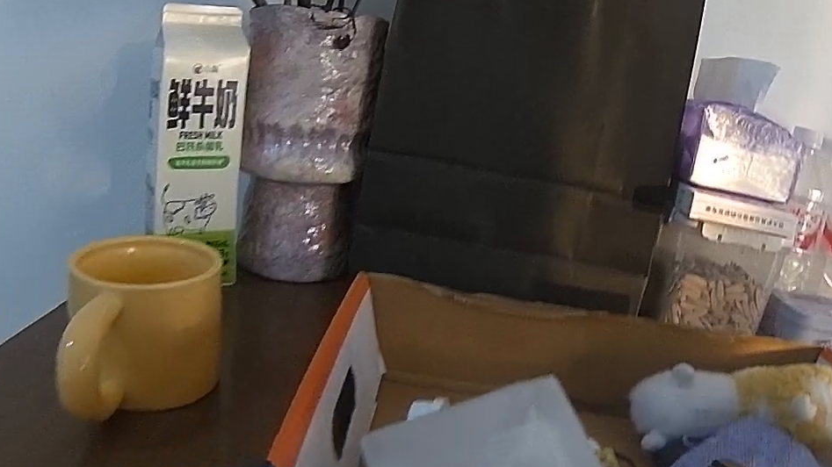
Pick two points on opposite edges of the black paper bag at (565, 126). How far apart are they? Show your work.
Physical span ~ 24.9 cm
Endpoints: (379, 92), (674, 147)
Span in the image = sqrt((674 - 379)**2 + (147 - 92)**2) = 300 px
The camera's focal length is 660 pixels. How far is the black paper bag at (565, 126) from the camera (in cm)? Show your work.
Distance = focal length * physical span / span in the image = 660 * 24.9 / 300 = 54.8 cm
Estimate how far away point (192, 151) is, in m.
0.472
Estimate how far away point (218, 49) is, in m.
0.458
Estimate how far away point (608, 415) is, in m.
0.430
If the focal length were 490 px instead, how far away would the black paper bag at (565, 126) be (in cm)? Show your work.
Distance = focal length * physical span / span in the image = 490 * 24.9 / 300 = 40.7 cm
